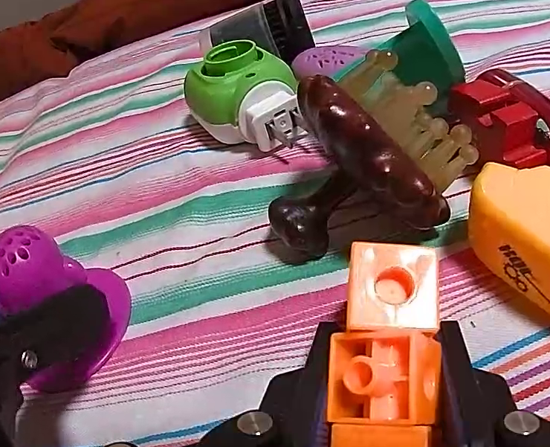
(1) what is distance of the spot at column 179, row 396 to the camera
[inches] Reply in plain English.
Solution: The distance from the camera to the spot at column 179, row 396 is 5.1 inches.
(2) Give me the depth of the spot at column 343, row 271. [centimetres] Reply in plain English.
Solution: The camera is separated from the spot at column 343, row 271 by 15.0 centimetres.
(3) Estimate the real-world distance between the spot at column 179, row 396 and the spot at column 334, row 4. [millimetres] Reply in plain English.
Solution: In the real scene, the spot at column 179, row 396 and the spot at column 334, row 4 are separated by 346 millimetres, point to point.
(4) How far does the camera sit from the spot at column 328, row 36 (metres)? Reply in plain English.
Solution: In camera coordinates, the spot at column 328, row 36 has a depth of 0.315 metres.
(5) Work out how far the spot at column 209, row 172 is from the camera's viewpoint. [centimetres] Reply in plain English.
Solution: The camera sees the spot at column 209, row 172 at a depth of 21.6 centimetres.
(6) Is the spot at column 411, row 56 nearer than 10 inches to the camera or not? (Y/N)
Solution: Y
